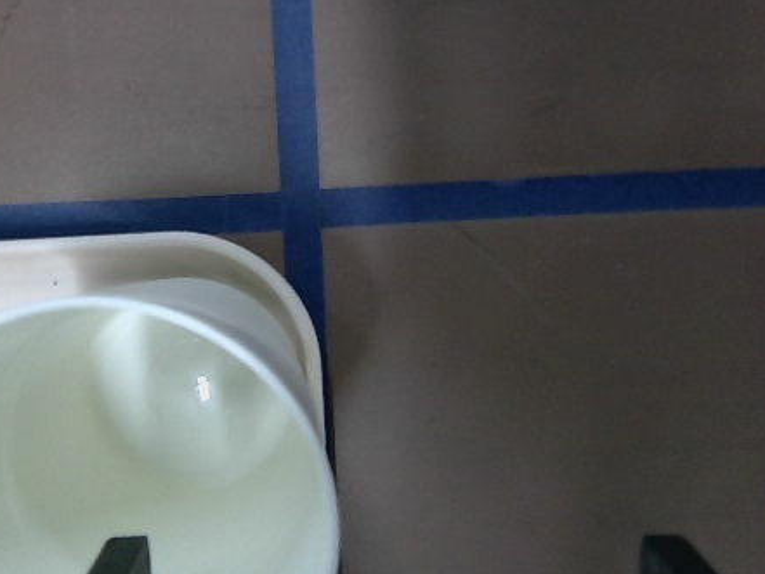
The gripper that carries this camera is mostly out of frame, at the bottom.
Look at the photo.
Input: what's the forward distance to the cup near (x=137, y=408) from the fingertips along the tool axis
a. 89 millimetres
b. 51 millimetres
c. 30 millimetres
Output: b.
Input: From the wrist camera, does the cup near (x=137, y=408) show up left or right of the gripper?
a. right
b. left
Output: b.
